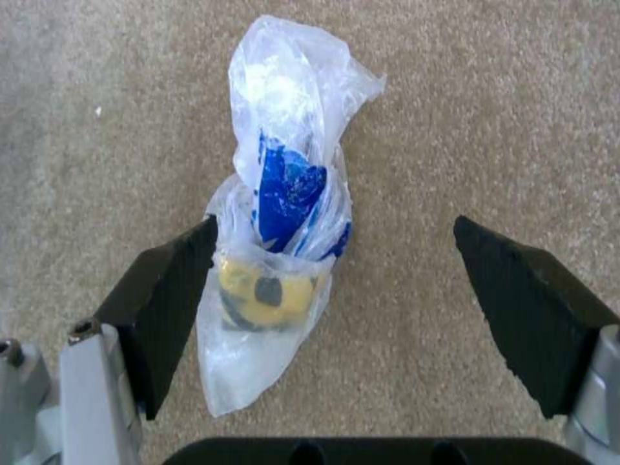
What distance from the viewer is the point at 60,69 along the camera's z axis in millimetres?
274

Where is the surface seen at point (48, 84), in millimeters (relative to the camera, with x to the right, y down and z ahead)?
(-228, -95, 271)

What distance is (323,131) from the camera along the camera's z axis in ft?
0.559

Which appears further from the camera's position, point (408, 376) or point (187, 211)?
point (187, 211)

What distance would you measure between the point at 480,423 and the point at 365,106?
0.169 m

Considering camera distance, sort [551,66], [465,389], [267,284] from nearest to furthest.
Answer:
[267,284] < [465,389] < [551,66]

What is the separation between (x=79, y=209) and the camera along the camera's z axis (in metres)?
0.242

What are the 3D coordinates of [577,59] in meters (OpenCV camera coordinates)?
(0.184, -0.089, 0.217)

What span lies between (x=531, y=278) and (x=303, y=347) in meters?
0.138

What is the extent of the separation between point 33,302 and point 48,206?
56 mm

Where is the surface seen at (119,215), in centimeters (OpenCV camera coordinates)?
(-14.5, -0.9, 23.7)

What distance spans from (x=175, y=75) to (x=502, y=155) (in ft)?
0.825

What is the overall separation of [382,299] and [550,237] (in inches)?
4.24

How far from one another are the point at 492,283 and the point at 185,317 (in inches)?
3.97

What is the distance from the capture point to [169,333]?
0.297ft

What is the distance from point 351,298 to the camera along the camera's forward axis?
20.3 cm

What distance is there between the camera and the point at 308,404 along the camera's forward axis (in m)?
0.192

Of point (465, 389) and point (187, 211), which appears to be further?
point (187, 211)

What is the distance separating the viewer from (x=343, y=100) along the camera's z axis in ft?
0.577

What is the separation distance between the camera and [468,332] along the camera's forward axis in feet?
0.618

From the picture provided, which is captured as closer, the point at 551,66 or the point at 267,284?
the point at 267,284

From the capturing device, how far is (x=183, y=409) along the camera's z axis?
0.200 meters

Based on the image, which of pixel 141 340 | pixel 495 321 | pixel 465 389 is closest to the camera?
pixel 141 340
